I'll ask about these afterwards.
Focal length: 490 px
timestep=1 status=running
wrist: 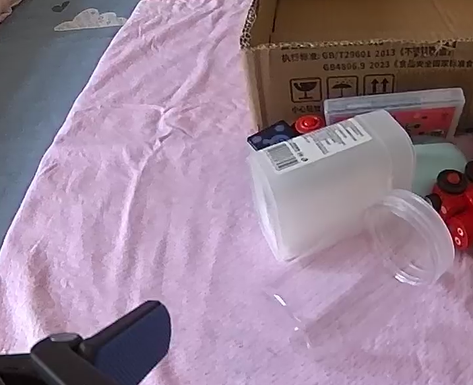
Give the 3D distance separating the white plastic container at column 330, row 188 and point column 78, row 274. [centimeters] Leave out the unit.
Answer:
16.5
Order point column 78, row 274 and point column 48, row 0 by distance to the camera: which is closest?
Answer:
point column 78, row 274
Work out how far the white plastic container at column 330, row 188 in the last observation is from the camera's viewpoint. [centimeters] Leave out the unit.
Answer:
24.9
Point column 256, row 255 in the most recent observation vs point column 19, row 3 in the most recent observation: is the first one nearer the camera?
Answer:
Yes.
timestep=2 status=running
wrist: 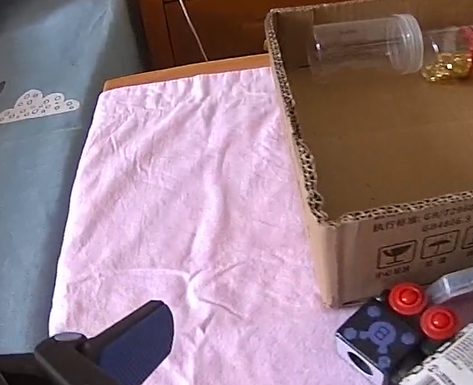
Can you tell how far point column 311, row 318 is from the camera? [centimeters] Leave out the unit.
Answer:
27.1
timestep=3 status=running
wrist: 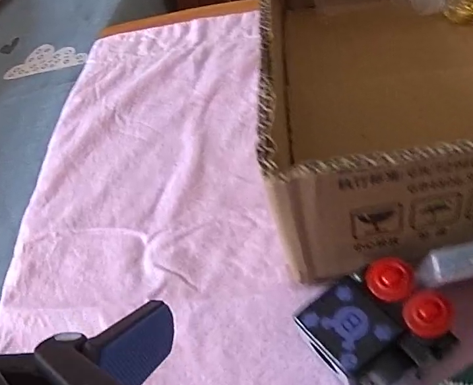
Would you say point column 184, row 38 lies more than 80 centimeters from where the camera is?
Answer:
No.
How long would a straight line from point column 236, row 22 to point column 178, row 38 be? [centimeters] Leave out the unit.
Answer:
5.1
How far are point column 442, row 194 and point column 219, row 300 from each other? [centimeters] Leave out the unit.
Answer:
11.4
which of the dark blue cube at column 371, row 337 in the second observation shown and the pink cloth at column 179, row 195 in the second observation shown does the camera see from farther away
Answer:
pink cloth
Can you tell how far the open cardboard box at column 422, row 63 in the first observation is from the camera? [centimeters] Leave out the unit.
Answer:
29.3
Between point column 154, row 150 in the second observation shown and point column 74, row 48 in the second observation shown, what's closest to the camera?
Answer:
point column 154, row 150 in the second observation shown
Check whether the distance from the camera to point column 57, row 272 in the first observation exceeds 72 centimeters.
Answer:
No.
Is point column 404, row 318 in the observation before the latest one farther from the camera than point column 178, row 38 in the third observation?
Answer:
No.
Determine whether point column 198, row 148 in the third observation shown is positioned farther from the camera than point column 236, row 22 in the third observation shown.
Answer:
No.
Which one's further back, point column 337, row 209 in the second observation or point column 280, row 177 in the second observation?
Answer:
point column 280, row 177 in the second observation
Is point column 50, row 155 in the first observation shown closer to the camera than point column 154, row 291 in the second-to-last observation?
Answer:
No.
